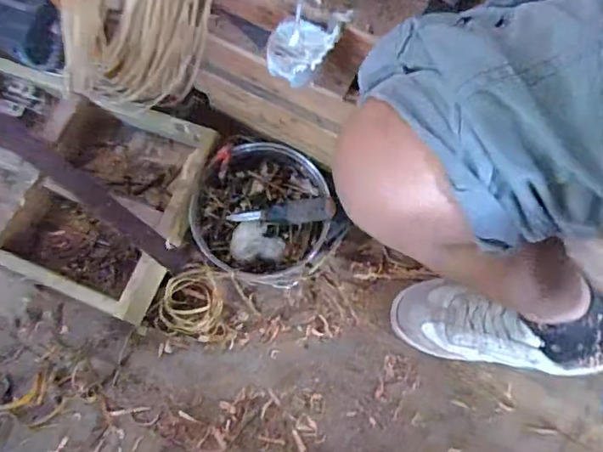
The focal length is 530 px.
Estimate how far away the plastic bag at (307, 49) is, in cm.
46.3
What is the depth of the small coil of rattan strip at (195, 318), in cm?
66.6
